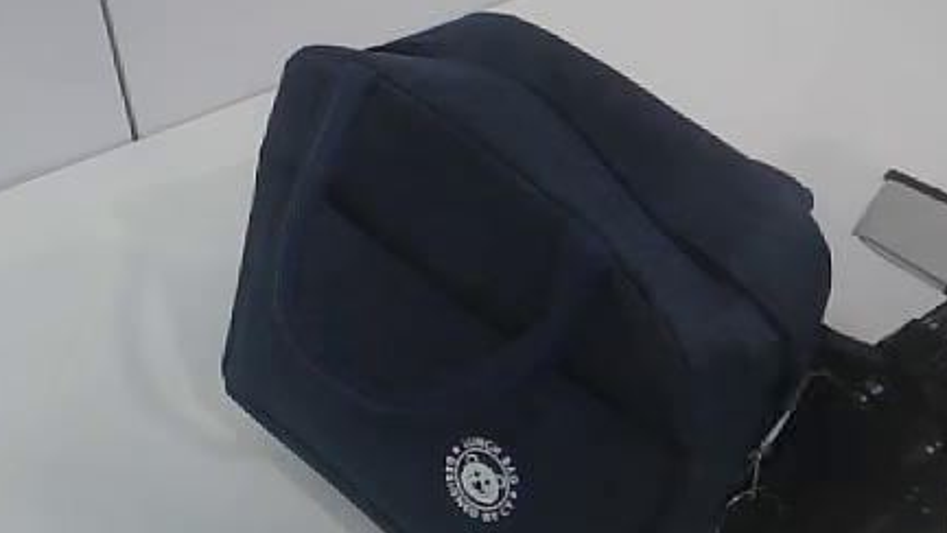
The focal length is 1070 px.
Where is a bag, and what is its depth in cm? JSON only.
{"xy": [525, 315], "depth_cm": 37.5}
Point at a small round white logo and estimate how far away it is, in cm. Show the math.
Pixel: (482, 479)
Edges: (462, 440), (501, 518)
Apparent span = √((501 − 462)² + (518 − 440)²) = 87 px
Physical span ≈ 3.5 cm
Depth = focal length × physical span / apparent span = 1070 × 3.5 / 87 = 43.0 cm
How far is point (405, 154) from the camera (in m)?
0.387
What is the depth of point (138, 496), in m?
0.506
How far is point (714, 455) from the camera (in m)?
0.367
